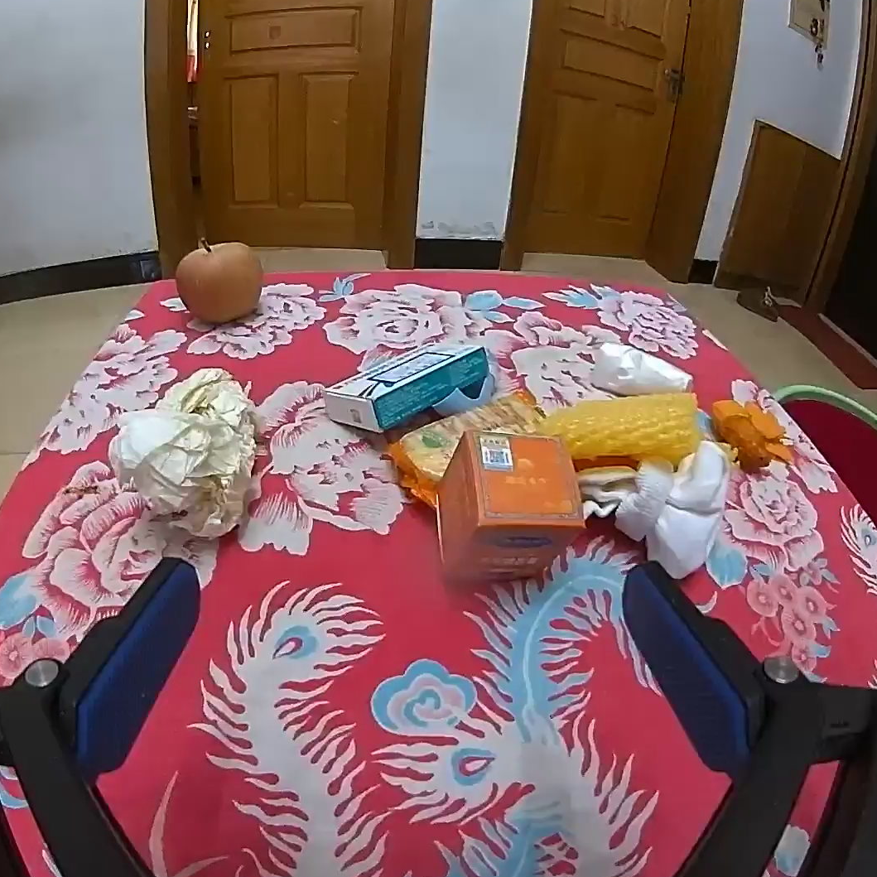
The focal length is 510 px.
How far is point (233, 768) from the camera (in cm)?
13.8
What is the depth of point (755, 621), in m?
0.192
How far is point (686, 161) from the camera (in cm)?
187.4
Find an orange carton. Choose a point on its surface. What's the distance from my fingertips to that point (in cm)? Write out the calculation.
Where the fingertips would meet: at (412, 550), depth ≈ 13.1 cm
Orange carton: at (509, 498), depth ≈ 18.1 cm
Ahead = object depth - fingertip depth = 18.1 - 13.1 = 5.0 cm
Right of the fingertips ≈ 3.5 cm
Down from the fingertips ≈ -0.5 cm
Straight-line distance = sqrt(ahead^2 + right^2 + down^2) = sqrt(5.0^2 + 3.5^2 + (-0.5)^2) = 6.1 cm
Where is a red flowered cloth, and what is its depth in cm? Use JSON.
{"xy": [367, 741], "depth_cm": 15.3}
